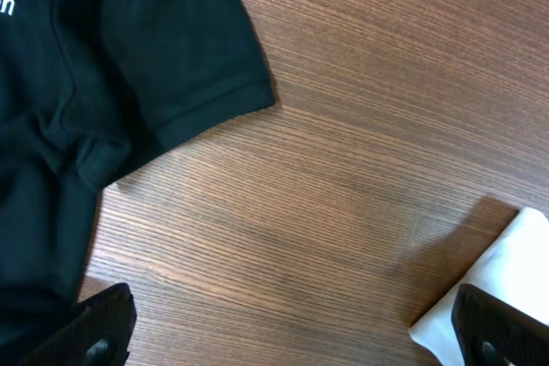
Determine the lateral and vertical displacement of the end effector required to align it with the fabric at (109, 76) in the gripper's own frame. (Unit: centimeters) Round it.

To line the gripper up with the fabric at (109, 76) in its own frame, it should move 10 cm to the left and 5 cm up.

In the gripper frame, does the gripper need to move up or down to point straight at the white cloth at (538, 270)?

In the tool frame, pointing straight at the white cloth at (538, 270) requires the gripper to move down.

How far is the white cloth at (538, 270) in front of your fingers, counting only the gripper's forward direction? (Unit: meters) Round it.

The gripper's remaining advance to be level with the white cloth at (538, 270) is 0.12 m.

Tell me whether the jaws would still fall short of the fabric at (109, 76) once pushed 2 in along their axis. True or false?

true

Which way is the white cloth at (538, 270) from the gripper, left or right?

For alignment with the white cloth at (538, 270), the direction of travel is right.

